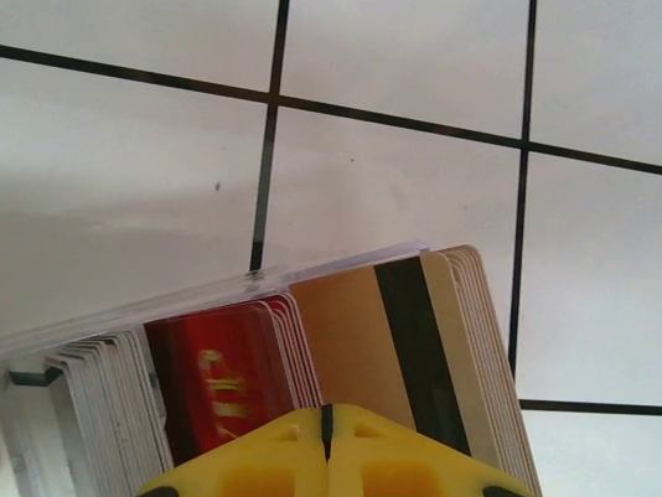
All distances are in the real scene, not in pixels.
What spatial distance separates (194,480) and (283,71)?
142 millimetres

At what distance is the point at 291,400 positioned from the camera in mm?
103

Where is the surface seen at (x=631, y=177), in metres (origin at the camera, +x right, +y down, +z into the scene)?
(0.125, -0.029, 0.206)

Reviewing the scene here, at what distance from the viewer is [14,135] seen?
14.9cm

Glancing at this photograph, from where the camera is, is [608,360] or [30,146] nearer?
[30,146]

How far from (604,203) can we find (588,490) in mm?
114

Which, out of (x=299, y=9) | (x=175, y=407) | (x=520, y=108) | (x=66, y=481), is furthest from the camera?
(x=520, y=108)

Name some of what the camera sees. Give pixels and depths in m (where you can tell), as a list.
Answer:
- red card (220, 381): 0.106 m
- tan-gold card (386, 338)

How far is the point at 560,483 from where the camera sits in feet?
0.62

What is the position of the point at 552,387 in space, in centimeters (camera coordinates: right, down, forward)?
(8.5, 5.4, 19.0)

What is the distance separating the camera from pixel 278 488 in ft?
0.23

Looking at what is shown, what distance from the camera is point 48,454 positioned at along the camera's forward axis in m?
0.14

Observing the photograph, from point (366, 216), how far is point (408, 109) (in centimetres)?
4.4

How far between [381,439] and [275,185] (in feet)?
0.36

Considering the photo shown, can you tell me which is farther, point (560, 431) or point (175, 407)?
point (560, 431)

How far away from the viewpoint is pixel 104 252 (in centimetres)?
15.3

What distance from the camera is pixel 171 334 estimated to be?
4.30 inches

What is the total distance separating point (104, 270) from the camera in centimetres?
15.3
